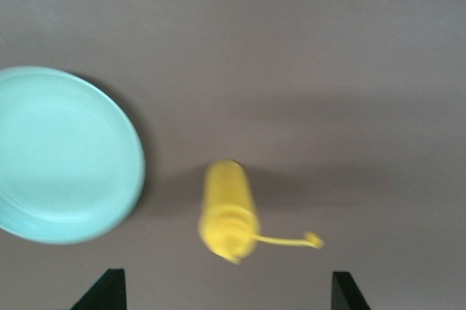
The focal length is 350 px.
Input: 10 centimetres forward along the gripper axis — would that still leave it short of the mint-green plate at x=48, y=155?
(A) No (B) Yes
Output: B
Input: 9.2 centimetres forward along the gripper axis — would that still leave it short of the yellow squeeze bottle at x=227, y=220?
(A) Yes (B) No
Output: A
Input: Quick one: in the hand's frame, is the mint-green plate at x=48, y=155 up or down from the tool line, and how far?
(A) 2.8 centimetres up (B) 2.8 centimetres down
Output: A
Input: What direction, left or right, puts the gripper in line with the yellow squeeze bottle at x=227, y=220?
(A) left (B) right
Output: A
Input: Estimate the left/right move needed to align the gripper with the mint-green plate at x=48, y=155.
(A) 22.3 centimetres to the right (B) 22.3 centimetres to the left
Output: B
